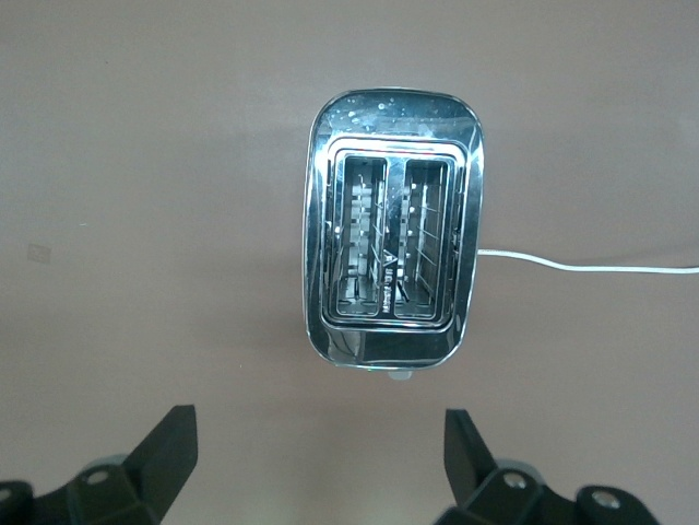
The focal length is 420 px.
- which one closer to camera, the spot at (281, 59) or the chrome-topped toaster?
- the chrome-topped toaster
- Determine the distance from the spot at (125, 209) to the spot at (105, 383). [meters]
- 0.246 m
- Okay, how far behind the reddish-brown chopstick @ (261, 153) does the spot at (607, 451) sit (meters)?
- not visible
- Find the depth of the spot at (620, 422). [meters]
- 0.595 m
